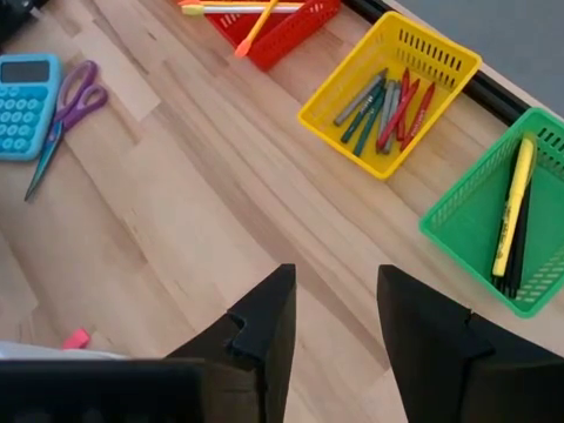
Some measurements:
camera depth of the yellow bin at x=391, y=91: 41.4 centimeters
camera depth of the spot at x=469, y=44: 129.2 centimeters
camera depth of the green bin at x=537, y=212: 34.7 centimeters
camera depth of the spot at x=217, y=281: 41.9 centimeters
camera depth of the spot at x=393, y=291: 8.9 centimeters
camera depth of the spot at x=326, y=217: 40.5 centimeters
